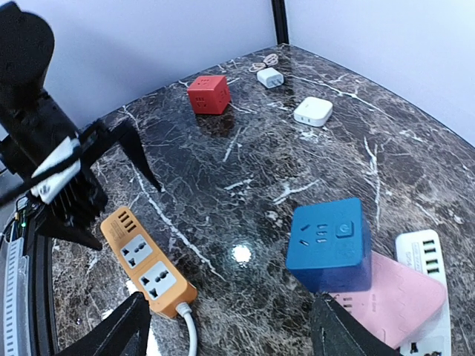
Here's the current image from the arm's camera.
<question>Would a gripper moving from the white power strip seen at column 418, row 248 to the red cube seen at column 208, row 93 need to go rightward in the frame?</question>
<answer>No</answer>
<question>Wedging a spacer between the white adapter seen at column 314, row 111 and the white power strip seen at column 418, row 248, should it be placed just left or right of the white power strip seen at column 418, row 248 in the image?</question>
<answer>Left</answer>
<question>From the camera's view, to sweep the red cube seen at column 208, row 93 away from the gripper, do you sweep to the right?</question>
<answer>No</answer>
<question>Counting sideways only, which of the plug seen at column 157, row 278 or the white adapter seen at column 314, row 111 sits farther from the right side of the frame?</question>
<answer>The plug</answer>
<question>Suppose you skip the blue cube socket seen at column 329, row 254 except when it is farther from the camera than the plug seen at column 157, row 278. Do you skip the blue cube socket seen at column 329, row 254?</question>
<answer>Yes</answer>
<question>Which half, bottom or top, does the blue cube socket seen at column 329, row 254 occupy after the frame is given a three-quarter turn anticlockwise?</question>
<answer>Bottom</answer>
